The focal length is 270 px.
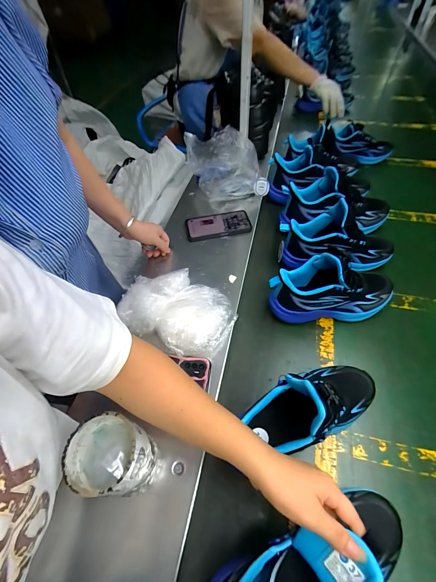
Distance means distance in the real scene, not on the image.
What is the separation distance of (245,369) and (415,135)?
1.305 meters

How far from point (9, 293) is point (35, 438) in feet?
0.432

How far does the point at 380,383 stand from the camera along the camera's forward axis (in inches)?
18.71

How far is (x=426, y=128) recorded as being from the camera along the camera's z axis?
3.745ft

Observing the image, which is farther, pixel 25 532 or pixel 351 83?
pixel 351 83

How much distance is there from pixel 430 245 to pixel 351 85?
1.351 metres

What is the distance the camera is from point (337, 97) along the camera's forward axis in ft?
2.855

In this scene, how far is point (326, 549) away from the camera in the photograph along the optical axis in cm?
26.6

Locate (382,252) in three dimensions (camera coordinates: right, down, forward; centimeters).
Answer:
(36.7, -8.6, 60.1)

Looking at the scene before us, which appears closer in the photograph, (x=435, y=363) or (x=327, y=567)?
(x=327, y=567)

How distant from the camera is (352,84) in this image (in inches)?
59.96

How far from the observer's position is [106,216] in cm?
55.9

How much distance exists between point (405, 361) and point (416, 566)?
287mm

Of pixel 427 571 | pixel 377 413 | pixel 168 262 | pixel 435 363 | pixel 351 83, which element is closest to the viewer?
pixel 427 571

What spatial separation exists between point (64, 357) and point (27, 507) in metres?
0.111

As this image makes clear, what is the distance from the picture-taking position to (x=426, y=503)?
0.373 meters

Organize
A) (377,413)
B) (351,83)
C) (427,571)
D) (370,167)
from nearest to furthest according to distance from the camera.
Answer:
1. (427,571)
2. (377,413)
3. (370,167)
4. (351,83)

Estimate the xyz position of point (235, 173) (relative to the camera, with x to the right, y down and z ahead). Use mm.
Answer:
(49, -320, 736)

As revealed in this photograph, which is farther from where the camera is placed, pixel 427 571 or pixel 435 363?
pixel 435 363

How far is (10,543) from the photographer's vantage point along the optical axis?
7.42 inches

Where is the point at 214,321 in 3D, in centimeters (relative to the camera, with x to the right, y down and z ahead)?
(-0.6, 5.5, 49.1)

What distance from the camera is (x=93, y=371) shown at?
25.7 centimetres

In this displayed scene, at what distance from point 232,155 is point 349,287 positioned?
0.510 m
